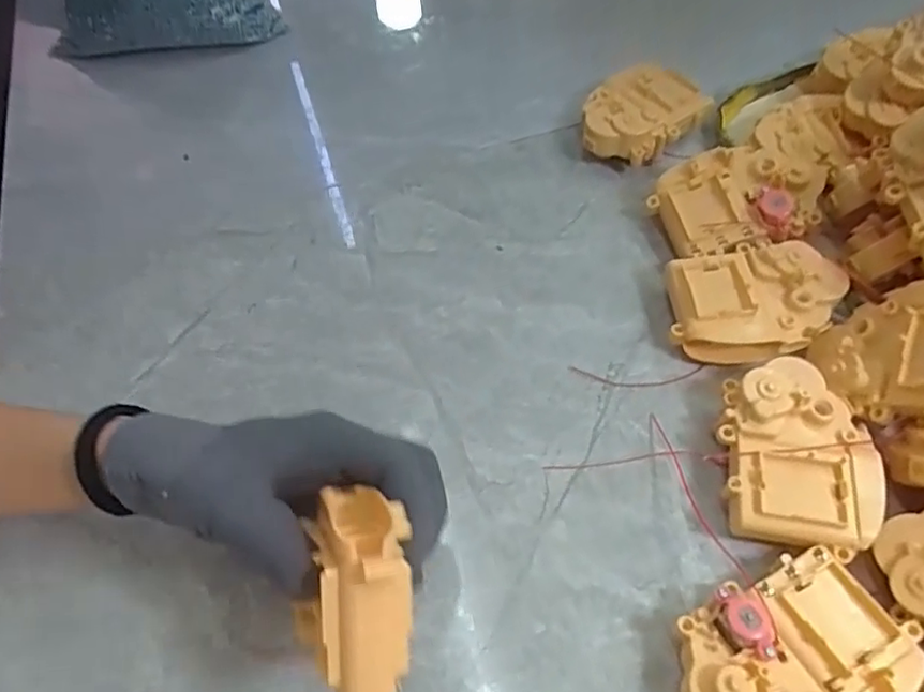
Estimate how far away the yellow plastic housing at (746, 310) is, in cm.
41.5
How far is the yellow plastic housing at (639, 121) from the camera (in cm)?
51.3
